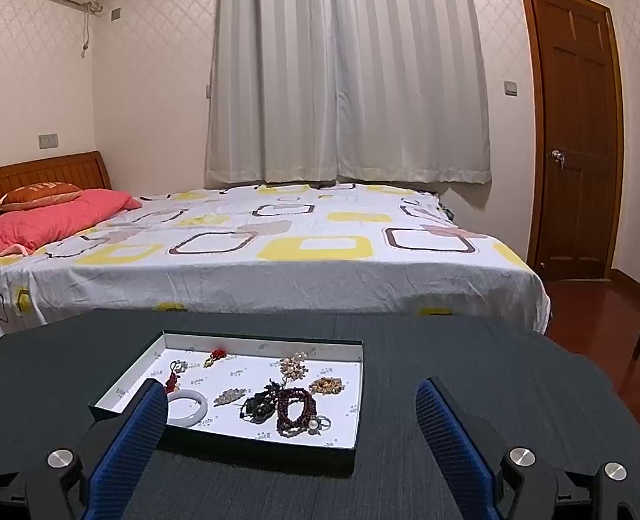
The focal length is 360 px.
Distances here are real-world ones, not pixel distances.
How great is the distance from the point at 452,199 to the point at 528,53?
112.7 cm

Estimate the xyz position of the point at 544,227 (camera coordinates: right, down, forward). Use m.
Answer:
(1.454, -0.233, 2.025)

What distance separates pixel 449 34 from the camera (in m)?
1.71

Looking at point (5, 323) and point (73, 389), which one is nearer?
point (73, 389)

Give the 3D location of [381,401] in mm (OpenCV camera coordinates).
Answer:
(80, 178, 431)

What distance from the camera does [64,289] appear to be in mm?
801

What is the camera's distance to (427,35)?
5.654 feet

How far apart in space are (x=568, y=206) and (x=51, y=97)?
333.7cm

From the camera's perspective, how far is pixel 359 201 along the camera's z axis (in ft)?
4.97

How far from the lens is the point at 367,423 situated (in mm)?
392

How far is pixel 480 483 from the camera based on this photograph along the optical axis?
0.07m

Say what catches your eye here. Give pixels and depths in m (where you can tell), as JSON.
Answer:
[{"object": "bangle", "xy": [189, 409]}, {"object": "door", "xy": [576, 143], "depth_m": 1.819}]

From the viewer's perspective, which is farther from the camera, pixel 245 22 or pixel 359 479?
pixel 245 22

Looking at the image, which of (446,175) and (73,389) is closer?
(73,389)

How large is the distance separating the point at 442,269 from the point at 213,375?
48.1 cm

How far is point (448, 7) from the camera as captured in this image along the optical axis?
1.65 m

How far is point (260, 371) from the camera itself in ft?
1.61

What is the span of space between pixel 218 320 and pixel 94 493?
0.66 metres
